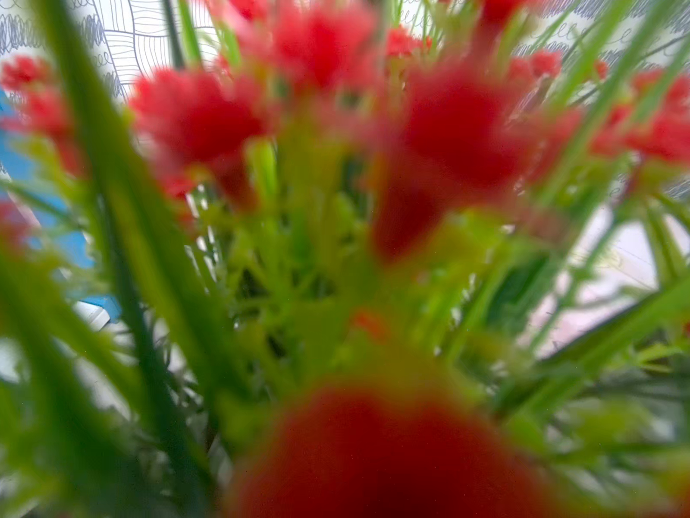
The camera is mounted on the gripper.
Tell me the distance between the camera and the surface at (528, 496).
71 mm
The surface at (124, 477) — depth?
68 mm
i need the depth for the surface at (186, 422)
90 mm
